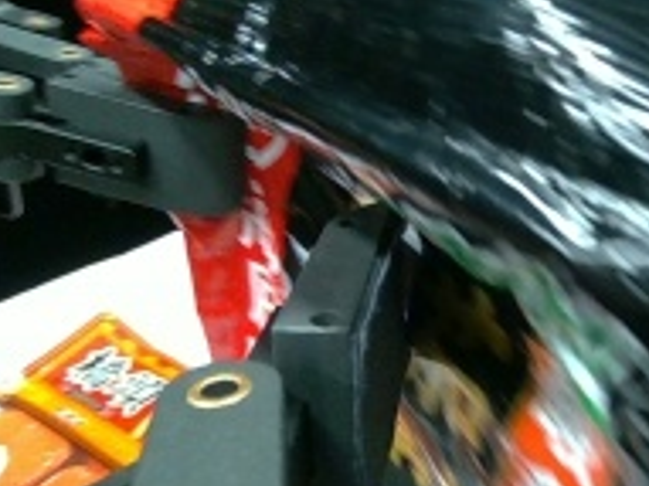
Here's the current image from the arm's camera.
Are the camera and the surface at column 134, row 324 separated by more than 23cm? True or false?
True.
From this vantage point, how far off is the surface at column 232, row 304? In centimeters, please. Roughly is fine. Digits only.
18
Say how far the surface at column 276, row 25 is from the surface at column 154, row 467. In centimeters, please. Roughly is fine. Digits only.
8
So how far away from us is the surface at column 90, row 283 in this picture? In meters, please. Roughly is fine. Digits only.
0.61
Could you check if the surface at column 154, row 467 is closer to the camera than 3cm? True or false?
False.
